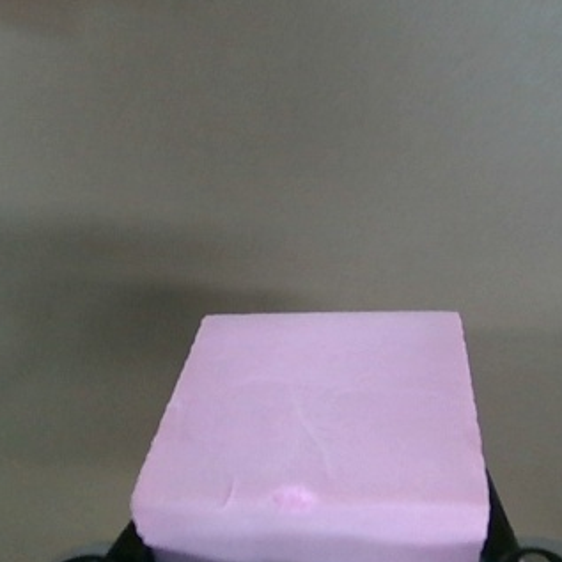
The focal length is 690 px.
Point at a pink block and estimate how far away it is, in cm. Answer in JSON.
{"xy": [311, 511], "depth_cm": 12.4}
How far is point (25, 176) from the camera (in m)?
0.293
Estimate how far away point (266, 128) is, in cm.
28.7
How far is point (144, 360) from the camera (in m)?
0.306
